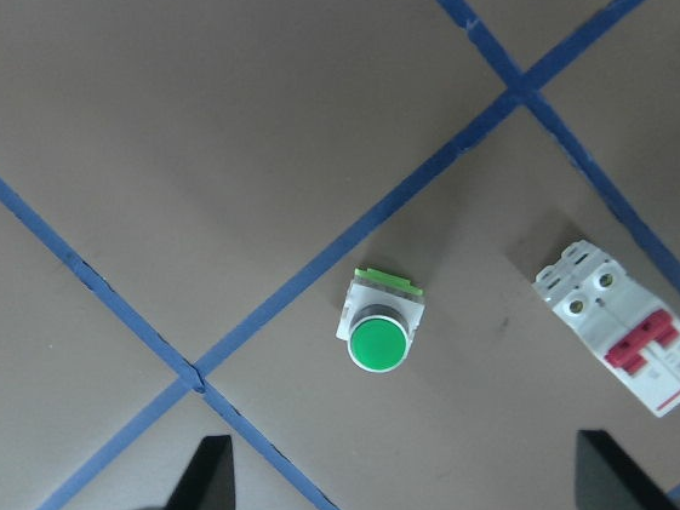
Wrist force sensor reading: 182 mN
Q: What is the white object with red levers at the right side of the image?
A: It appears to be a circuit breaker.
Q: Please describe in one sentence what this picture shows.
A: A green push-button and a white circuit breaker with red levers lie on a grey-brown surface marked with blue lines, with dark gripper tips visible at the bottom edge.
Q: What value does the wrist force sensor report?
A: The wrist force sensor reports 182 mN.
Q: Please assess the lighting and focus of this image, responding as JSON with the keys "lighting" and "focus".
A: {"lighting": "somewhat dim, with soft shadows", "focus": "mostly sharp on the surface and the objects"}
Q: Does the camera see the spot at pixel x=333, y=384 at a greater distance than the breaker at x=628, y=327?
A: Yes
